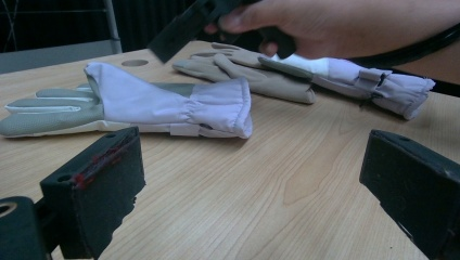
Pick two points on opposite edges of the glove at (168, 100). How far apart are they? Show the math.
Physical size ≈ 24.1 cm
Edges: (20, 100), (250, 101)
Size in pixels = √((250 - 20)² + (101 - 100)²) = 230 px
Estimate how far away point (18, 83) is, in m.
0.341
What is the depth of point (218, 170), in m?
0.196
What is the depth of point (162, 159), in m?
0.205
